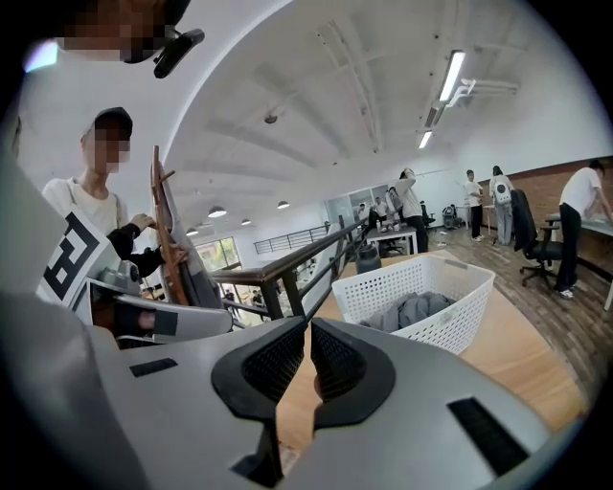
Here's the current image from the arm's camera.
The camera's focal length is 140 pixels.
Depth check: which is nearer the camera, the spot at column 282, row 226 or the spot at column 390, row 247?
The spot at column 390, row 247
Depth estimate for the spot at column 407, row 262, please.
0.4 metres
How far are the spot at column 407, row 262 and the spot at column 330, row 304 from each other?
0.4 metres
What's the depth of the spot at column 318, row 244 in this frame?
1.0 metres
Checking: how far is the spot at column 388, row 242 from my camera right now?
3.3 metres
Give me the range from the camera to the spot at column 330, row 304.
0.6 metres
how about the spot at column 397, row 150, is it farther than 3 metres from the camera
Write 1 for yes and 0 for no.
1
